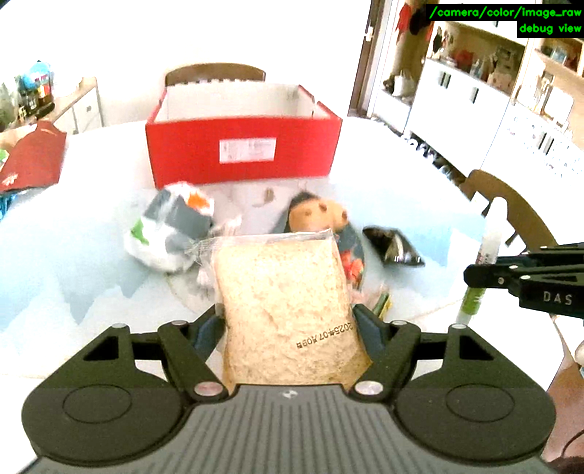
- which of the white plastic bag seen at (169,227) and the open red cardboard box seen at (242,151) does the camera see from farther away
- the open red cardboard box
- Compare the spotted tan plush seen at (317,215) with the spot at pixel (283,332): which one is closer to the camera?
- the spot at pixel (283,332)
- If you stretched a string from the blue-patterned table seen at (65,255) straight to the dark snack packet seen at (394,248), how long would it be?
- 380 mm
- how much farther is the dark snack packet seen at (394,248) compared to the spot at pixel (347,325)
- 153 mm
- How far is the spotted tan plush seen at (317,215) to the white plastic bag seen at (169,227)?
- 148 mm
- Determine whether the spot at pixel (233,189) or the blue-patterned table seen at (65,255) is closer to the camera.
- the blue-patterned table seen at (65,255)
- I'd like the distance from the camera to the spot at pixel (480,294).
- 195 mm
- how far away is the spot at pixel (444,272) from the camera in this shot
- 304 mm
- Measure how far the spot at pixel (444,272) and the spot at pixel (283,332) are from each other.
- 270 mm
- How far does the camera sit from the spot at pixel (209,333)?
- 108 mm
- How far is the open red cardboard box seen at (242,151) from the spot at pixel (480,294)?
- 316 mm
